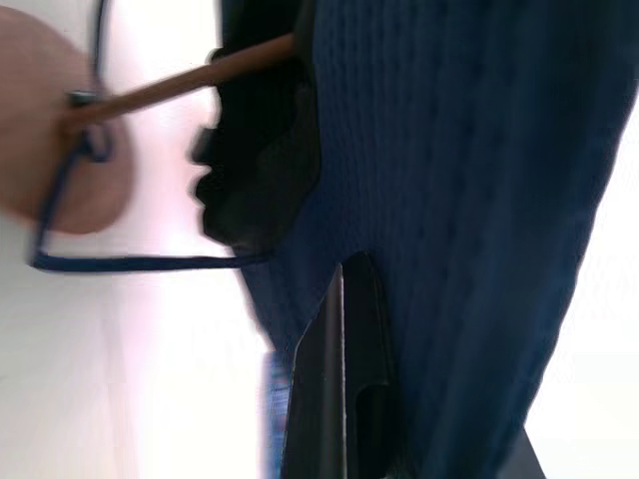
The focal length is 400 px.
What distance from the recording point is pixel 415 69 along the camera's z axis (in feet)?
0.21

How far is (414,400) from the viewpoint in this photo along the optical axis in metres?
0.06

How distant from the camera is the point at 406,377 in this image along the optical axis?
64 mm

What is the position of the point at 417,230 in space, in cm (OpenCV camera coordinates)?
(1.7, -0.1, 6.5)

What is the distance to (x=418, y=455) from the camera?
60 millimetres

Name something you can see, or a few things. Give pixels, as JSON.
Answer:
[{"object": "pole", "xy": [189, 81]}]

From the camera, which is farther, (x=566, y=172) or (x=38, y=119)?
(x=38, y=119)

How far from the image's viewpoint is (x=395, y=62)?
68 millimetres

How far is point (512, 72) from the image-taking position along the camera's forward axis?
5.3cm

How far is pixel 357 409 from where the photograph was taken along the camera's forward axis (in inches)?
2.37

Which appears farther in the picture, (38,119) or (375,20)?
(38,119)

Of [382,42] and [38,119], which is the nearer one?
[382,42]

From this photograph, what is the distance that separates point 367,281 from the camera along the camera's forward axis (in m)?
0.08

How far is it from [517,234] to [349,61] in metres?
0.05

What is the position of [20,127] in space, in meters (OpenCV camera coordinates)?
(-0.168, -0.063, 0.220)

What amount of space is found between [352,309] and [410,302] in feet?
0.03
